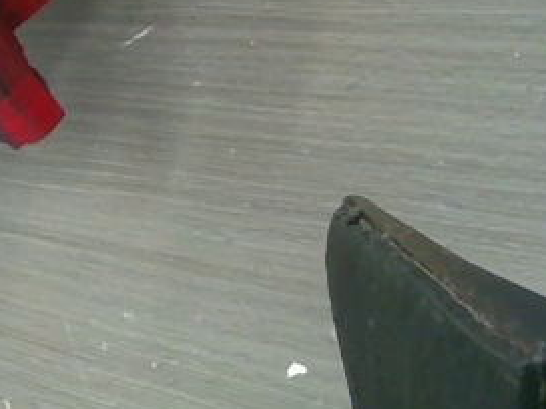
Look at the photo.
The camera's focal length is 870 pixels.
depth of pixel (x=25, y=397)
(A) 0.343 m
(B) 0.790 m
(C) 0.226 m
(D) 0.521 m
(D)
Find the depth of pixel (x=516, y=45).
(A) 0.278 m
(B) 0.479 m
(B)
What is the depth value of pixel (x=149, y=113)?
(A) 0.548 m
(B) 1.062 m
(A)
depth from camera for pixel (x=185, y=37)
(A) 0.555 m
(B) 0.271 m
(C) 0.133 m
(A)
